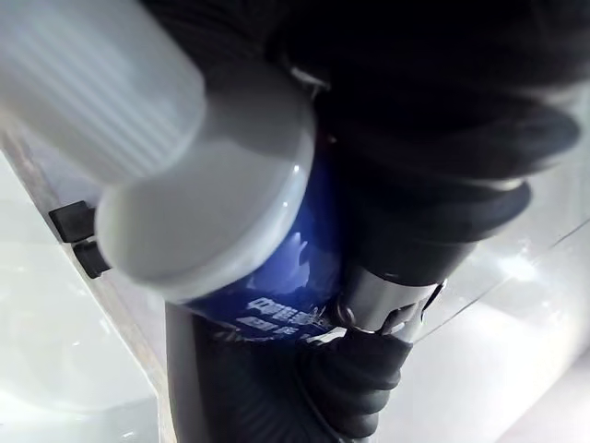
Input: Distance, the point at (424,288) to the tube at pixel (267,273)?
Output: 47 millimeters
Input: Does the point at (178,252) or the point at (424,288) sit farther from the camera?
Output: The point at (424,288)
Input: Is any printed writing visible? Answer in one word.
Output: Yes
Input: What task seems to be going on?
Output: Handling a bottle
Input: What's the camera depth reading for the tube at pixel (267,273)?
Output: 73 millimeters
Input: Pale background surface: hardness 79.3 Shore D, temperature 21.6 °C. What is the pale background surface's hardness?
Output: Its hardness is 79.3 Shore D.
Input: For this image, determine the depth of the point at (296,108).
Output: 60 millimeters
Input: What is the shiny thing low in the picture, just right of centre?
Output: It is a silver metal band or clamp.
